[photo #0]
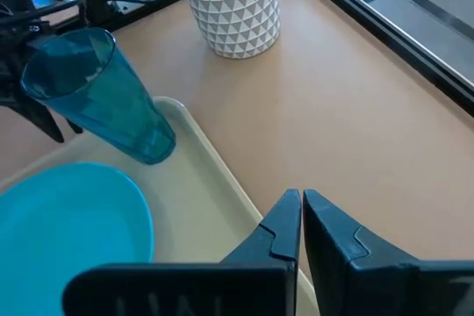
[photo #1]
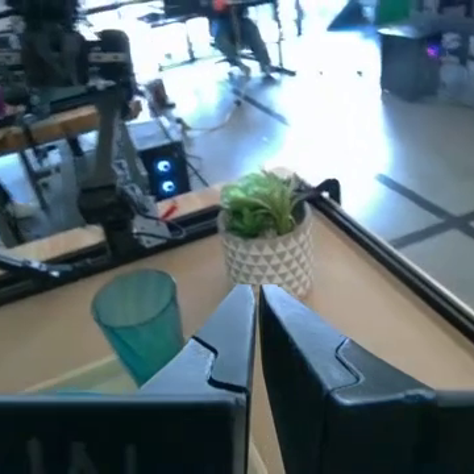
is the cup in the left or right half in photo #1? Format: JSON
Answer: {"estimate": "left"}
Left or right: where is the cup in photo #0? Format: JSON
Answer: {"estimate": "left"}
